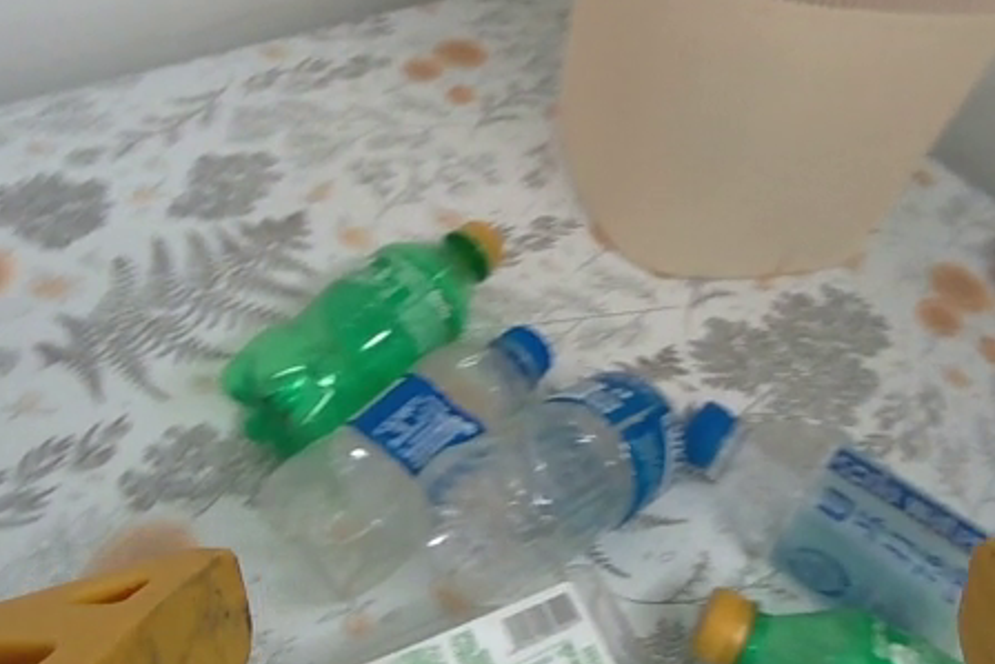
> Quick check: how far is the green bottle at pixel x=312, y=371 from the blue-and-white label at pixel x=414, y=423? Don't use digits.
Five centimetres
> Depth reading at the yellow cap at pixel x=725, y=622? Don't use digits.
Thirty-five centimetres
> How long is the green bottle at pixel x=312, y=371 from one end to the other? Don't use digits.
Sixteen centimetres
> How far is the bottle cap at pixel x=711, y=427 from me, looking through this camera? Don't use digits.
Forty-two centimetres
> Hey, how wide's the green bottle at pixel x=312, y=371? Don't use digits.
Five centimetres
> Work out how far the green bottle at pixel x=312, y=371 is from the camera's viewpoint. Don't use digits.
Thirty-eight centimetres
